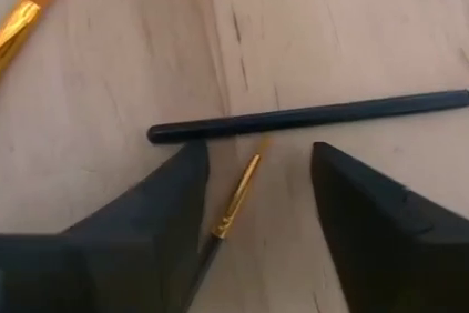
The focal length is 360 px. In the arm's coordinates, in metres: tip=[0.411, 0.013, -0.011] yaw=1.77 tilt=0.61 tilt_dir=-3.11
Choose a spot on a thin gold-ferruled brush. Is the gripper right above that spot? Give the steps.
Thin gold-ferruled brush: at (236, 198)
Where the gripper would land: (265, 178)
Offset right in the image: about -0.009 m
Offset up in the image: about -0.006 m
Image right, in the arm's axes = (cos(yaw), sin(yaw)) = (cos(1.77), sin(1.77)) = (-0.198, 0.980)
Image up, in the arm's axes = (-sin(yaw), cos(yaw)) = (-0.980, -0.198)
Move = offset right * image right + offset up * image up = -0.009 * (-0.198, 0.980) + (-0.006) * (-0.980, -0.198) = (0.008, -0.008) m
Goal = tip + move = (0.411, 0.013) + (0.008, -0.008) = (0.419, 0.005) m
Length of the move = sqrt(0.008^2 + (-0.008)^2) = 0.011 m
Lined up (within 0.02 m)? 0.011 < 0.02, so yes
